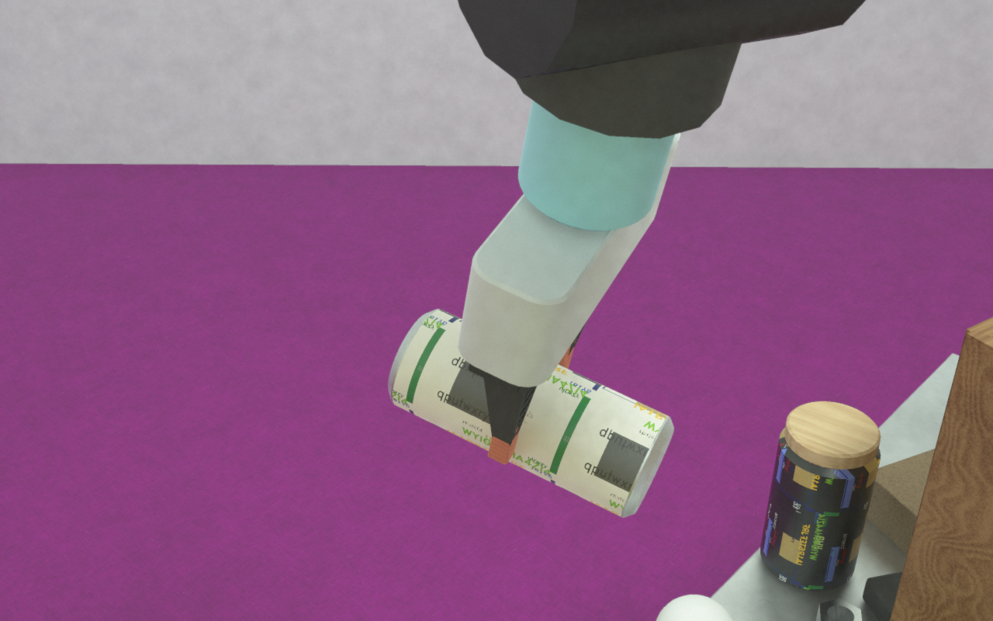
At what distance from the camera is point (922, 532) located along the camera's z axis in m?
0.759

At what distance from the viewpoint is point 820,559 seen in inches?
37.41

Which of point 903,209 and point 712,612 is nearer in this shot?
point 712,612

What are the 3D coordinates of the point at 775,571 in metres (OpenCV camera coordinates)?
(0.232, 0.217, 0.980)

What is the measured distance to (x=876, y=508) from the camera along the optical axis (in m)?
1.038

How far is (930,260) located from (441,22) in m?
1.406

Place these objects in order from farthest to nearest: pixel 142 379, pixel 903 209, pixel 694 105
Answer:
pixel 903 209, pixel 142 379, pixel 694 105

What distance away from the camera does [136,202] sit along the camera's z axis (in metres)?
3.156

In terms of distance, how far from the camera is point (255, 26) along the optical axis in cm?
315.8

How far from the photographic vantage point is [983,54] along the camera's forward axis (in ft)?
10.612

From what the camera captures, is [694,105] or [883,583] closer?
[694,105]

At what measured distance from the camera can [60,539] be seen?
6.707 ft

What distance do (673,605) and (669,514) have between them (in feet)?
4.130

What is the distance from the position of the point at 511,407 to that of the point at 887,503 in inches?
24.65

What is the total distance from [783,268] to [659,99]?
258.2 centimetres

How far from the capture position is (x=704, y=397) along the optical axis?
2.428 meters

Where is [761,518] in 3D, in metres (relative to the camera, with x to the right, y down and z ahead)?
(0.475, 0.374, 2.115)
